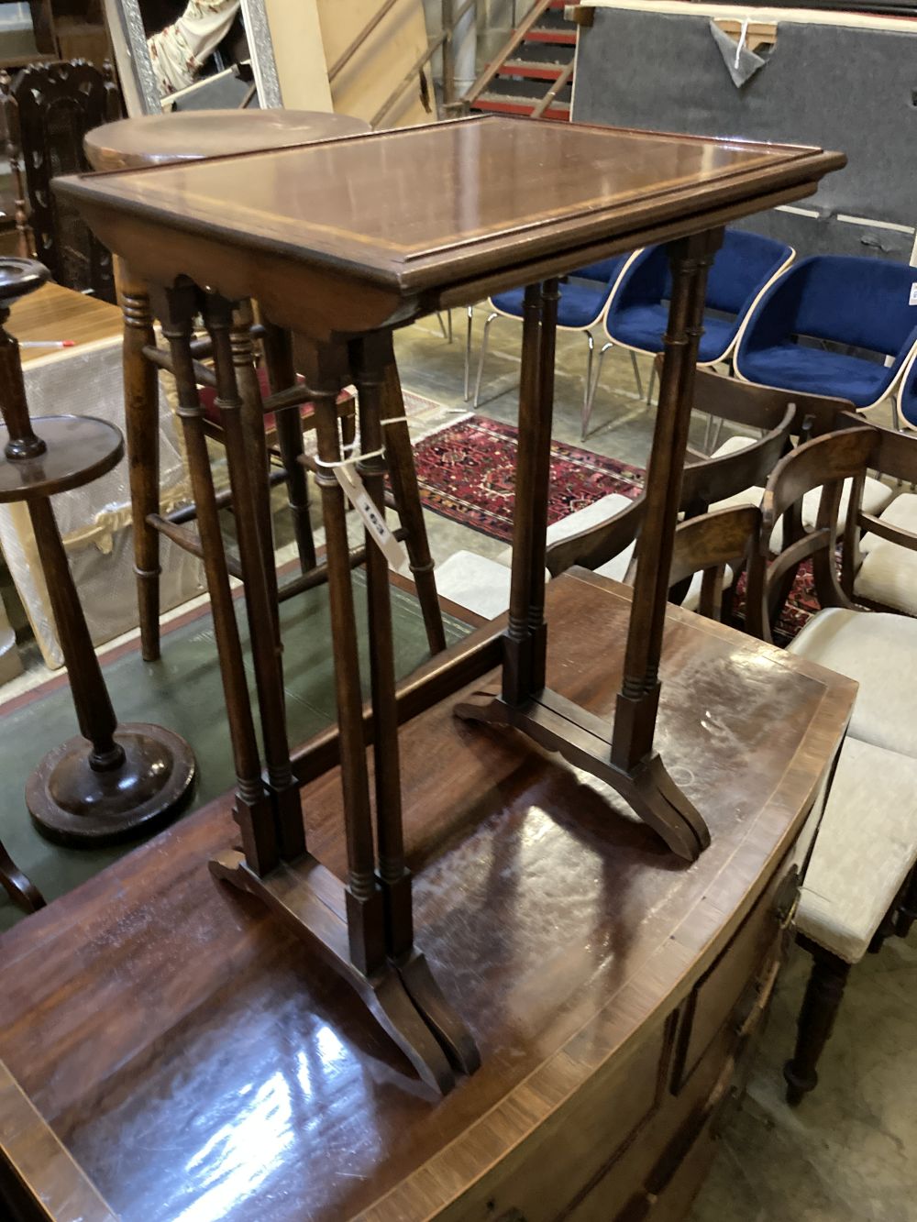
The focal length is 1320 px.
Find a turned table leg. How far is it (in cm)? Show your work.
Location: (222, 597)
Edges: (172, 293), (266, 870)
Size in the image = sqrt((266 - 172)^2 + (870 - 293)^2) = 585 px
Real size: about 48.9 cm
Depth = focal length * real size / size in the image = 1320 * 48.9 / 585 = 110.3 cm
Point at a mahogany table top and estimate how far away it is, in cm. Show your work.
Location: (435, 202)
Edges: (92, 226), (844, 159)
Size in the image = sqrt((844 - 92)^2 + (226 - 159)^2) = 755 px
Real size: about 55.1 cm
Depth = focal length * real size / size in the image = 1320 * 55.1 / 755 = 96.3 cm
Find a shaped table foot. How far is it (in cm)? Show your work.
Location: (380, 986)
Edges: (230, 850), (472, 1072)
Size in the image = sqrt((472 - 230)^2 + (1072 - 850)^2) = 328 px
Real size: about 27.1 cm
Depth = focal length * real size / size in the image = 1320 * 27.1 / 328 = 109.1 cm
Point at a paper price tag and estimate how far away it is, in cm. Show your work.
Location: (370, 516)
Edges: (340, 467), (402, 567)
Size in the image = sqrt((402 - 340)^2 + (567 - 467)^2) = 118 px
Real size: about 8.1 cm
Depth = focal length * real size / size in the image = 1320 * 8.1 / 118 = 90.6 cm
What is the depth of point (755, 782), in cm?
135.8
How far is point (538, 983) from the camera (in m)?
1.14
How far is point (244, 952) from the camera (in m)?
1.16
